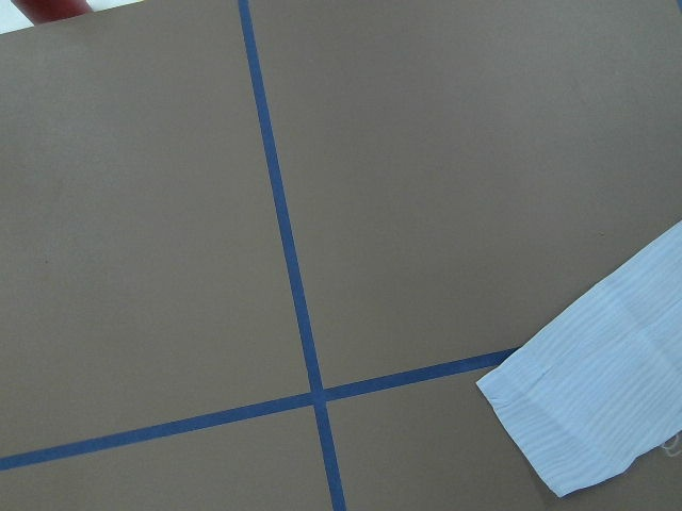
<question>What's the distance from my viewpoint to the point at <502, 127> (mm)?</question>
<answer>about 436 millimeters</answer>
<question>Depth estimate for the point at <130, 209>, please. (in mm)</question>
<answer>about 437 millimeters</answer>
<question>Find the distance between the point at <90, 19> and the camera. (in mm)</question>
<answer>about 481 millimeters</answer>
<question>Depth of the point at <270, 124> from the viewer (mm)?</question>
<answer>about 448 millimeters</answer>
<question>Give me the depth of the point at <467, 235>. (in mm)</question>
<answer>about 417 millimeters</answer>
